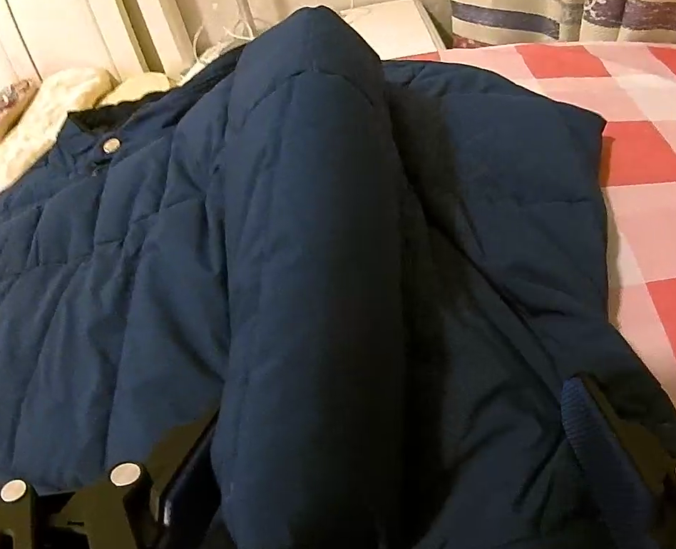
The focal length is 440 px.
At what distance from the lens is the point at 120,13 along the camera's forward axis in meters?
0.801

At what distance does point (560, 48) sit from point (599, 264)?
0.746 ft

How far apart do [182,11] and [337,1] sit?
36.3 cm

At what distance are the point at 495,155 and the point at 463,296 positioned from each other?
6.9 centimetres

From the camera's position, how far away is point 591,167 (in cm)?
15.3

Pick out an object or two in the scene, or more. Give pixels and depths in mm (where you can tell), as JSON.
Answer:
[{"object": "white headboard", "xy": [3, 6]}, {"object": "white bedside cabinet", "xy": [395, 15], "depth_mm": 759}, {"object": "navy quilted jacket", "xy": [294, 241], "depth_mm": 103}]

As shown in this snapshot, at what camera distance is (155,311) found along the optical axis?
0.154 meters

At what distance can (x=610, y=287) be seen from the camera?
13.9 centimetres

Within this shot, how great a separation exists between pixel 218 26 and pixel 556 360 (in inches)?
40.78

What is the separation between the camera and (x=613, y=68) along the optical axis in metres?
0.234

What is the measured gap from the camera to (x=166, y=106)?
0.258 meters

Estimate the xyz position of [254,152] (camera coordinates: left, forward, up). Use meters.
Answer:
(0.025, 0.125, 0.035)

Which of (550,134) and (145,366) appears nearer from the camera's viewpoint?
(145,366)

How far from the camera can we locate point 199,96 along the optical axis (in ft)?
0.852

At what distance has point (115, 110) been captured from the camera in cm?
33.1

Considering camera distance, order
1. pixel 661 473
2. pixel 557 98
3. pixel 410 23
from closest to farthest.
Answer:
pixel 661 473
pixel 557 98
pixel 410 23

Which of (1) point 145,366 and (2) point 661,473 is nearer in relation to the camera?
(2) point 661,473

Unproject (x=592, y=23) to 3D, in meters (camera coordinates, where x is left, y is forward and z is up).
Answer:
(-0.205, 0.283, 0.215)
